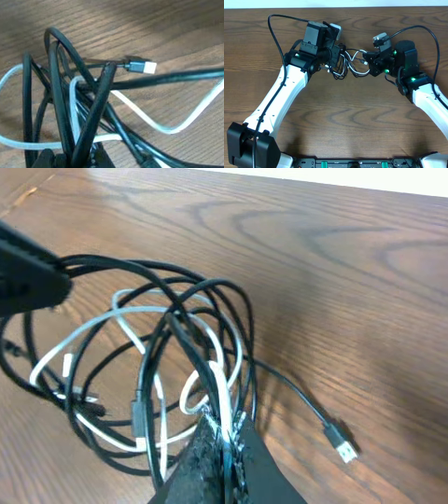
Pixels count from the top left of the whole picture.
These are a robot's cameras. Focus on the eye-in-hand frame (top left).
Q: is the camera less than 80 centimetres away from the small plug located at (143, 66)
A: yes
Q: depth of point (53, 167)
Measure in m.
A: That's 0.084 metres.
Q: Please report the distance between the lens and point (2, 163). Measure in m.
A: Close to 0.265 metres.
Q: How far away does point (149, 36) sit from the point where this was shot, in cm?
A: Point (149, 36) sits about 33.1 centimetres away.
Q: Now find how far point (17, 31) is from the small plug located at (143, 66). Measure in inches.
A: That's roughly 5.6 inches.
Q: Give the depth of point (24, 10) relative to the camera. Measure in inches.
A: Maybe 11.8 inches.
